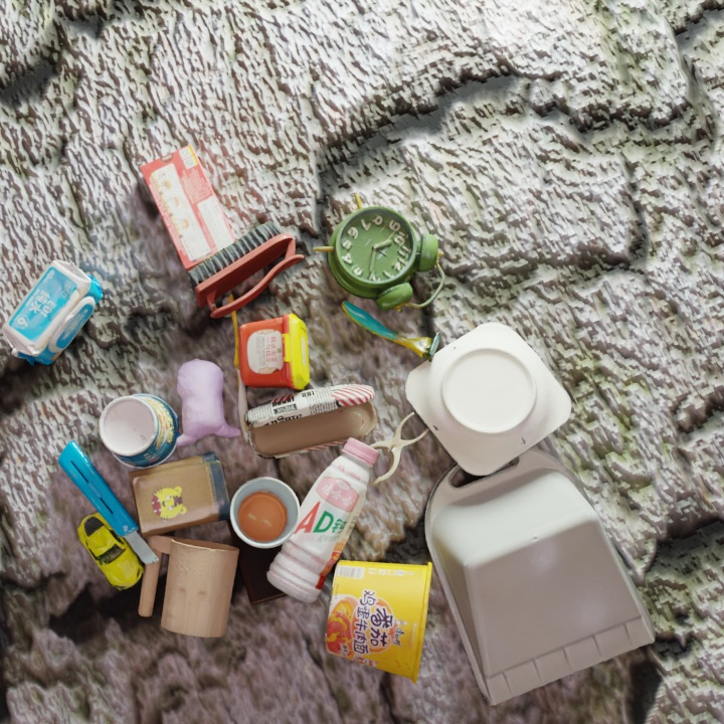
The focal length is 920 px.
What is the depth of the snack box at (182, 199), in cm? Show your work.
Edge pixels: (166, 156), (211, 255)
Real size parallel to the image plane ≈ 14.2 cm
Size in pixels = √((211 - 166)² + (255 - 156)²) = 109 px
Depth = focal length · real size / size in pixels = 920 · 14.2 / 109 = 119.9 cm
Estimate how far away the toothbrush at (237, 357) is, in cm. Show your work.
Edge pixels: (228, 294), (246, 440)
Real size parallel to the image plane ≈ 18.8 cm
Size in pixels = √((246 - 228)² + (440 - 294)²) = 147 px
Depth = focal length · real size / size in pixels = 920 · 18.8 / 147 = 117.7 cm
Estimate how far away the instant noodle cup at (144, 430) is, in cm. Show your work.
Edge pixels: (98, 429), (179, 429)
Real size parallel to the image plane ≈ 9.8 cm
Size in pixels = 179 - 98 = 81 px
Depth = focal length · real size / size in pixels = 920 · 9.8 / 81 = 111.3 cm
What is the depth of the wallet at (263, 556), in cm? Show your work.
Edge pixels: (266, 477), (254, 605)
Real size parallel to the image plane ≈ 16.0 cm
Size in pixels = √((266 - 254)² + (605 - 477)²) = 129 px
Depth = focal length · real size / size in pixels = 920 · 16.0 / 129 = 114.1 cm
